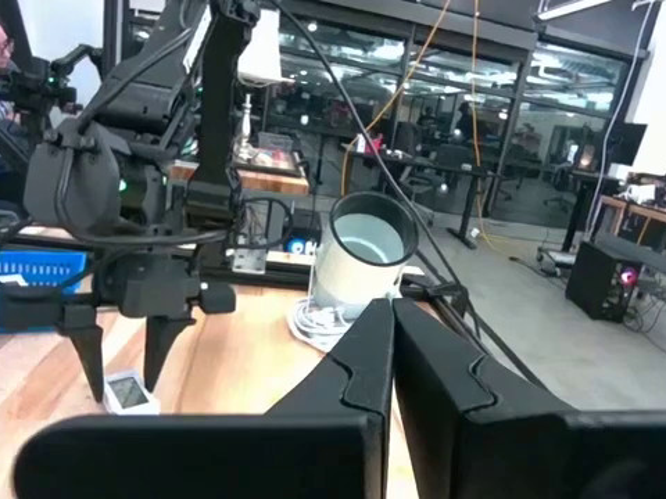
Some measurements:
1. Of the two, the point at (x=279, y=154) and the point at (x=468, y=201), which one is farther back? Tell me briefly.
The point at (x=468, y=201).
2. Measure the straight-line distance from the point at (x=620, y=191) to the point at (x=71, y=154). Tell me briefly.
Around 3.99 meters, point to point.
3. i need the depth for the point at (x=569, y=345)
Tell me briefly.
The camera is 2.76 meters from the point at (x=569, y=345).
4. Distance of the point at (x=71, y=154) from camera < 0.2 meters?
Nope.
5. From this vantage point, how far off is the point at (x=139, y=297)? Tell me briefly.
It's roughly 0.36 meters from the lens.
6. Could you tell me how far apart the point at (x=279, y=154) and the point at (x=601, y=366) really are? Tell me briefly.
That's roughly 2.20 meters.
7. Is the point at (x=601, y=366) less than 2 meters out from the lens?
Nope.
